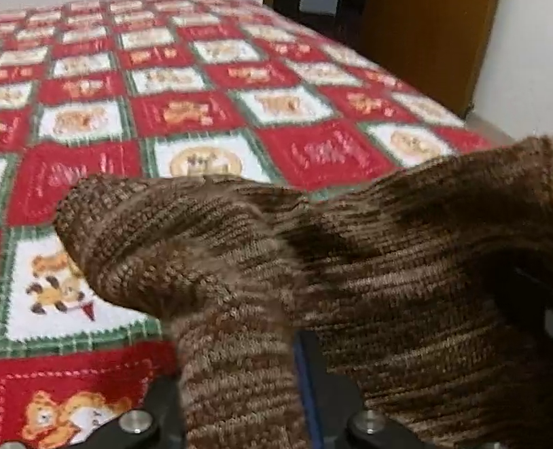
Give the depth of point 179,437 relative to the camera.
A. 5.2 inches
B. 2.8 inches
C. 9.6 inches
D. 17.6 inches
B
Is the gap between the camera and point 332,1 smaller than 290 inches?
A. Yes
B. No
A
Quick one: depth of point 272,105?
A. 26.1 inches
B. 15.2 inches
B
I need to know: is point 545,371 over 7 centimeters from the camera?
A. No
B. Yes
B
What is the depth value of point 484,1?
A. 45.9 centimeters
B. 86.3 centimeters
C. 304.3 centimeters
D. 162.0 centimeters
D
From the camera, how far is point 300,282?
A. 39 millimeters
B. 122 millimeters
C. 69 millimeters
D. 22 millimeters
B
